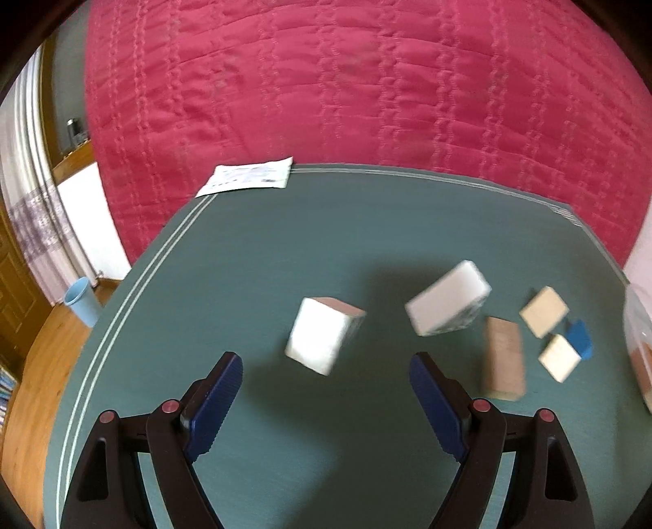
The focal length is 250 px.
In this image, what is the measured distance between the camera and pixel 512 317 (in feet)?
0.568

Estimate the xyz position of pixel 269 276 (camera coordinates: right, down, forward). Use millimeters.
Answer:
(-51, -8, 215)

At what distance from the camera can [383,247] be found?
0.240 m

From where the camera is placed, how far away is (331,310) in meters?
0.149

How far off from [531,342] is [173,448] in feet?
0.771

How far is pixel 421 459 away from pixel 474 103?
0.500m

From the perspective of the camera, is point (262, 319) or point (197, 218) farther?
point (197, 218)

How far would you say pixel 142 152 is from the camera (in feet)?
1.288

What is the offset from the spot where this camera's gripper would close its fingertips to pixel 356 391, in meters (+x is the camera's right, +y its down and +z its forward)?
(0.018, 0.029, 0.012)

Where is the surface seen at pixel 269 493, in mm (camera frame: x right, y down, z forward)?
(-31, 112, 98)

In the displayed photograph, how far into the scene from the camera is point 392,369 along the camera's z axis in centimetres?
15.2

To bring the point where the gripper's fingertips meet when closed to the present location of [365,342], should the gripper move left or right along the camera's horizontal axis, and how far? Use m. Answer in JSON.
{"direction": "right", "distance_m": 0.026}

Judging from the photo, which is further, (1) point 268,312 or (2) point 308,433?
(1) point 268,312

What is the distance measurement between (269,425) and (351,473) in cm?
5.5

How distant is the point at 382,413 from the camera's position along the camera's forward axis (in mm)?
131

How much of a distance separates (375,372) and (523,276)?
0.198m

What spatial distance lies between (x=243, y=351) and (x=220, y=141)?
0.420 metres

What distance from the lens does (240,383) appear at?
105mm

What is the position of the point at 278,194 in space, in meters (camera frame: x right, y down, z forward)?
(-0.068, -0.127, 0.328)

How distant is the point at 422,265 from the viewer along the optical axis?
220mm

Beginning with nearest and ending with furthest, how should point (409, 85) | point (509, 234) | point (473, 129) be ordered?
1. point (509, 234)
2. point (409, 85)
3. point (473, 129)

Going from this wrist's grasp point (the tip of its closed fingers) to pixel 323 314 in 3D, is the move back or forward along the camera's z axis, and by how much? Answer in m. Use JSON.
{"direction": "forward", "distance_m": 0.020}

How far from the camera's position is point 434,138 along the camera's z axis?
35.8 centimetres

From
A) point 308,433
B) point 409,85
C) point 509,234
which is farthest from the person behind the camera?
point 409,85

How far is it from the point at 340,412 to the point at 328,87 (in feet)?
1.459

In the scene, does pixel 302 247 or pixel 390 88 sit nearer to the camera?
pixel 302 247

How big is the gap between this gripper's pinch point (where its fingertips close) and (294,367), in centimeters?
3.7
